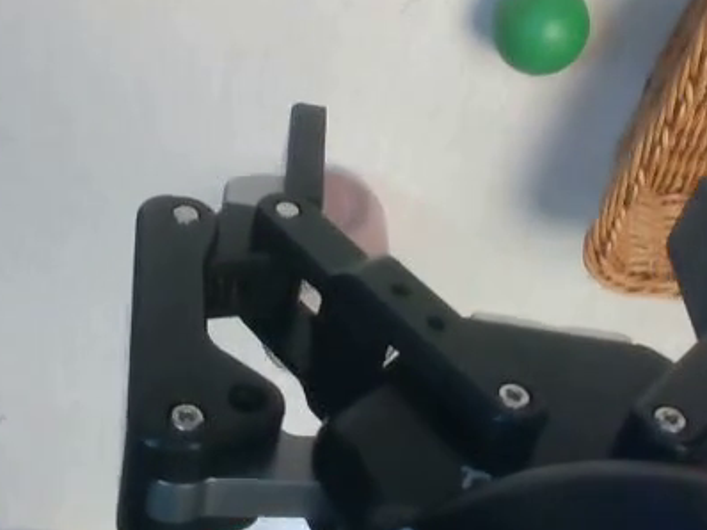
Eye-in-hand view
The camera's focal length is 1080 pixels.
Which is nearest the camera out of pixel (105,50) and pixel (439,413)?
pixel (439,413)

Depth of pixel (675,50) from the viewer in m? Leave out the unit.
0.501

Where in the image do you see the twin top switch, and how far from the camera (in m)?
not in this picture

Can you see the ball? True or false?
true

